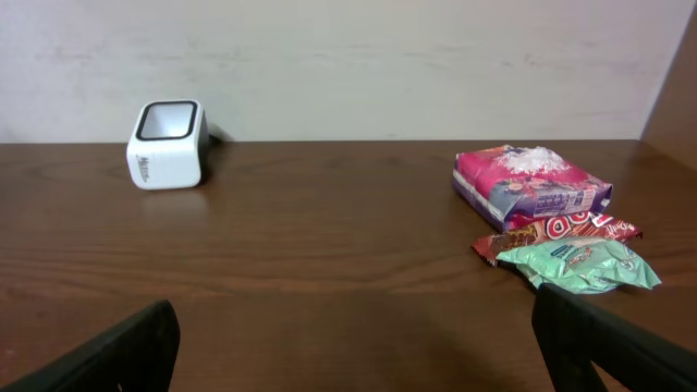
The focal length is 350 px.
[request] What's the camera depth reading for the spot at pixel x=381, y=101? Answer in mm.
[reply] Along the camera's viewing axis, the spot at pixel x=381, y=101 is 581 mm out.
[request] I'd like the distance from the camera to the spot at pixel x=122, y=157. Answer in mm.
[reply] Relative to the camera, the spot at pixel x=122, y=157 sits at a depth of 557 mm.
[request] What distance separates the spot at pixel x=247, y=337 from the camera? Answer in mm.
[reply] Along the camera's viewing axis, the spot at pixel x=247, y=337 is 282 mm out.
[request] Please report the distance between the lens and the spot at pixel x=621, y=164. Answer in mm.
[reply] The photo places the spot at pixel x=621, y=164 at a depth of 551 mm.
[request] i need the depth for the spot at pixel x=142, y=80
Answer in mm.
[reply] In this image, the depth of the spot at pixel x=142, y=80 is roughly 550 mm.
